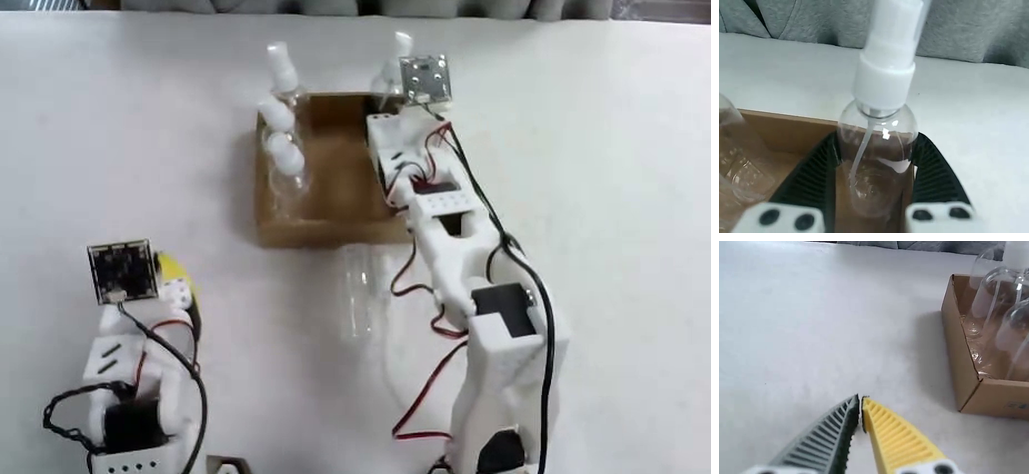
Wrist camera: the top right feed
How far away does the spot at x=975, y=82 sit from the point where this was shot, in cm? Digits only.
26.5
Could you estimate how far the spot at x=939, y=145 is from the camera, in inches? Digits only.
8.4
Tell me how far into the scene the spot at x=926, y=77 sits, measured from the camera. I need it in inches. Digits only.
10.7
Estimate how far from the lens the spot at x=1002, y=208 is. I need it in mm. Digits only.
176
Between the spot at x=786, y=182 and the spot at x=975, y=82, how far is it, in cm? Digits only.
24.4
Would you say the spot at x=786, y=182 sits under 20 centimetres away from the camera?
yes
